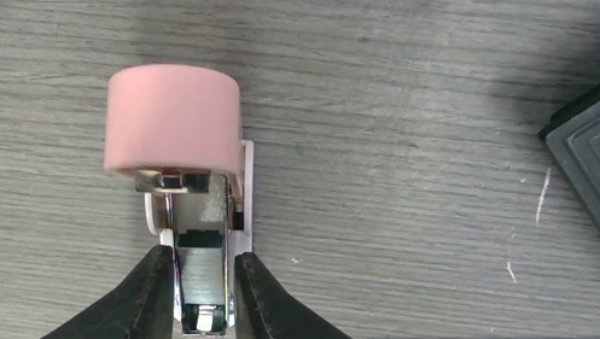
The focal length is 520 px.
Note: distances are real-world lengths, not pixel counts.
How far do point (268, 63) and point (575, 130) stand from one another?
74 millimetres

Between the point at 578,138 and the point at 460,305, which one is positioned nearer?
the point at 578,138

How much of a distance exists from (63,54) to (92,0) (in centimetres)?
1.7

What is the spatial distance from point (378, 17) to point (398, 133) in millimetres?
32

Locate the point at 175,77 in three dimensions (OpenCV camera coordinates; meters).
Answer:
(-0.019, -0.014, 0.079)

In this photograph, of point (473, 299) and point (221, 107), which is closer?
point (221, 107)

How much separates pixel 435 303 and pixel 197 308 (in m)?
0.08

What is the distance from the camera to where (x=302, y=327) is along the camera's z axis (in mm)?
88

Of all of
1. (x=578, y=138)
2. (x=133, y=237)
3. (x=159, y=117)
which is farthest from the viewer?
(x=133, y=237)

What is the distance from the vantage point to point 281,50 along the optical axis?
141mm

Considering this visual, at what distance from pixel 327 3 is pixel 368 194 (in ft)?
0.18

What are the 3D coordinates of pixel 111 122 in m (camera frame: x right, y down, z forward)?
(-0.030, -0.008, 0.081)

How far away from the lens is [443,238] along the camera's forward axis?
0.544 ft

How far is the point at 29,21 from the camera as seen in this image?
131 mm

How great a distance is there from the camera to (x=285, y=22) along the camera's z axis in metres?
0.14

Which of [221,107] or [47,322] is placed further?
[47,322]

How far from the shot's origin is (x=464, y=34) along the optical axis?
0.14 meters

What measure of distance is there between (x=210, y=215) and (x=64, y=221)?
52 mm

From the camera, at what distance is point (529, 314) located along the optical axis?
17.9 centimetres

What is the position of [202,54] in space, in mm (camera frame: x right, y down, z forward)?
(-26, -31, 139)

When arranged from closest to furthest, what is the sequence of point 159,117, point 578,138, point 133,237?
point 159,117 → point 578,138 → point 133,237

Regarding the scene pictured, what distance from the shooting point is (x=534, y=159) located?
15.9 cm

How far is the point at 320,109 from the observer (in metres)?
0.15
